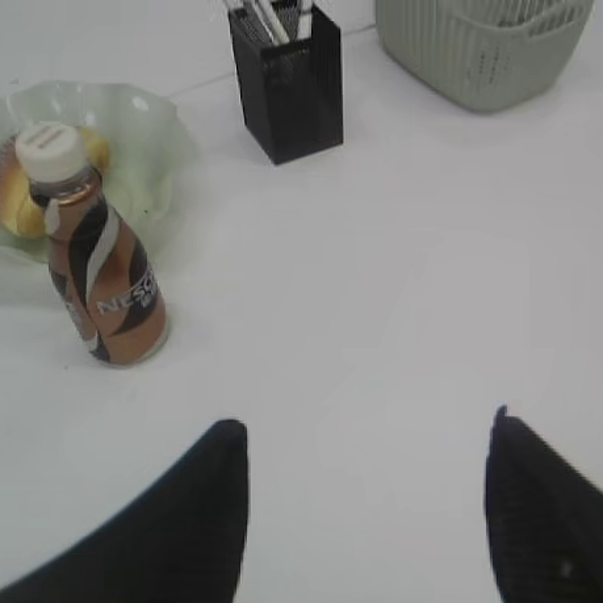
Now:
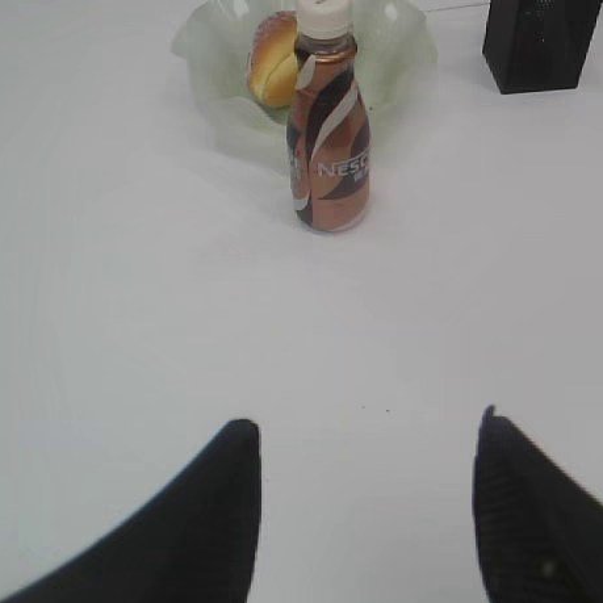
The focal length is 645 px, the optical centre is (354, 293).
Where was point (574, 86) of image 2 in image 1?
[341, 141]
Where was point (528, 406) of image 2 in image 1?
[384, 487]
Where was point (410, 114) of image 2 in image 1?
[190, 207]
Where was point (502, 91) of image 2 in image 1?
[274, 162]
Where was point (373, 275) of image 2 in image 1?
[194, 395]
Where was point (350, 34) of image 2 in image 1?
[90, 166]
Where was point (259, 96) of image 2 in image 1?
[14, 231]
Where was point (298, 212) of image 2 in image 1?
[92, 352]
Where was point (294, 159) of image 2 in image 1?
[69, 303]
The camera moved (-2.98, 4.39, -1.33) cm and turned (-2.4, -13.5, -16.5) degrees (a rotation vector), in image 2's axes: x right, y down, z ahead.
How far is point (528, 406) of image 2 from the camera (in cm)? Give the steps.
Match in image 1: (384, 487)
Lens distortion: small
With the camera's turn undone = (384, 487) rotated by (2.4, 13.5, 16.5) degrees = (483, 486)
Shift in y = 486 - 406 = 80 px
Pixels from centre = 486 - 293 = 193 px
Depth = (focal length * move down - pixels from centre * move ahead) / shift = (645 * 4.39 - 193 * (-1.33)) / 80 = (2831.55 - (-256.69)) / 80 = 3088.24 / 80 = 38.6 cm
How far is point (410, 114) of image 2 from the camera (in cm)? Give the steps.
Match in image 1: (190, 207)
Lens distortion: small
With the camera's turn undone = (190, 207) rotated by (2.4, 13.5, 16.5) degrees = (377, 161)
Shift in y = 161 - 114 = 47 px
Pixels from centre = 161 - 293 = -132 px
Depth = (focal length * move down - pixels from centre * move ahead) / shift = (645 * 4.39 - (-132) * (-1.33)) / 47 = (2831.55 - 175.56) / 47 = 2655.99 / 47 = 56.5 cm
